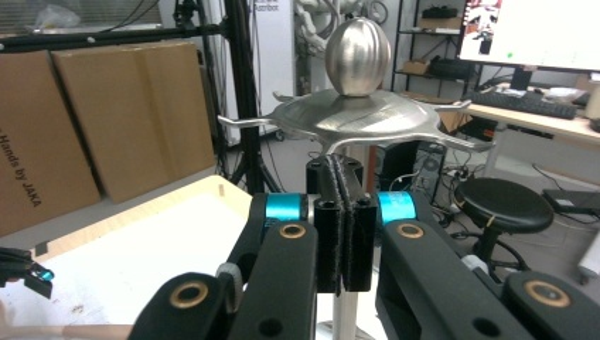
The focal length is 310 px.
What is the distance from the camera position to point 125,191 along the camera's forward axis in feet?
6.522

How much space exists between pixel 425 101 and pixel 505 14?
1.356 m

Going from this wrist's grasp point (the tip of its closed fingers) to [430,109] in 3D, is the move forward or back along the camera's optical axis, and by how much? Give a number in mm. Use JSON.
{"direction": "forward", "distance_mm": 39}

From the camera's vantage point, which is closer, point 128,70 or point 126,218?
point 126,218

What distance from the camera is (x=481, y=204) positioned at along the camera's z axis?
1.068m

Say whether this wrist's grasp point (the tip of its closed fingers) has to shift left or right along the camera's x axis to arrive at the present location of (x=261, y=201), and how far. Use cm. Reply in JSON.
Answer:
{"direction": "left", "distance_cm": 2.0}

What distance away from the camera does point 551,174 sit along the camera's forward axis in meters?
2.154

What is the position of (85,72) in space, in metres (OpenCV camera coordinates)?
(-1.168, -0.523, 1.658)

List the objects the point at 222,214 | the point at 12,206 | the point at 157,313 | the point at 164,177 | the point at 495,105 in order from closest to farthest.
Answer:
the point at 157,313, the point at 222,214, the point at 495,105, the point at 12,206, the point at 164,177

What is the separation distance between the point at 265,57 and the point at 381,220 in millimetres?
2580

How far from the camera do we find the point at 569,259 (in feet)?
4.871

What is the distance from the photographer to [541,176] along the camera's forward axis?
2148 mm

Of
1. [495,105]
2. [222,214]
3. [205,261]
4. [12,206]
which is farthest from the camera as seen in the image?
[12,206]

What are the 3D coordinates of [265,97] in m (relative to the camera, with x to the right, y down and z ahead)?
(-0.298, -0.611, 2.607)

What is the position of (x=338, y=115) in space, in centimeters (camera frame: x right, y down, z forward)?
(1.8, -2.5, 14.4)

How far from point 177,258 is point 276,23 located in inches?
89.64

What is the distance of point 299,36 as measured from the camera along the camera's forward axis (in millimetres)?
2890

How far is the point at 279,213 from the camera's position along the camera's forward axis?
86 millimetres

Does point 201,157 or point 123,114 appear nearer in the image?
point 123,114

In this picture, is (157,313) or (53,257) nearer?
(157,313)

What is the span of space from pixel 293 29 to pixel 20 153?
6.735 ft

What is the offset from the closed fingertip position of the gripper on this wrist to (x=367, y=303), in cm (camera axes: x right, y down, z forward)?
(10.1, 21.5, 39.2)

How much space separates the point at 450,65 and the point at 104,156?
2.944 meters

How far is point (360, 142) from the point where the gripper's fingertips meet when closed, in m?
0.021

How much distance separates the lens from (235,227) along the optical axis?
2.280 ft

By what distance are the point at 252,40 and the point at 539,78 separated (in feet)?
5.669

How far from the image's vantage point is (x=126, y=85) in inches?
71.30
